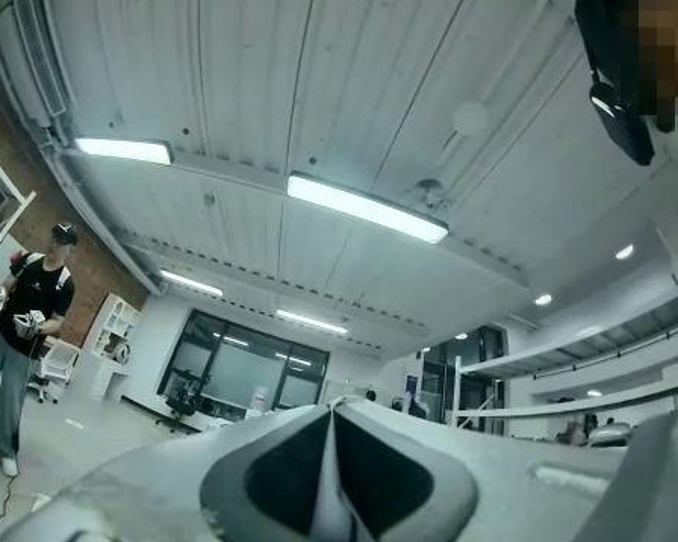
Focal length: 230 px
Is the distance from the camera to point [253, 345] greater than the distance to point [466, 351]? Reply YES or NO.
NO
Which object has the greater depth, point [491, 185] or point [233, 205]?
point [233, 205]
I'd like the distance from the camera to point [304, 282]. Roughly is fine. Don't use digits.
three hundred twenty-nine centimetres
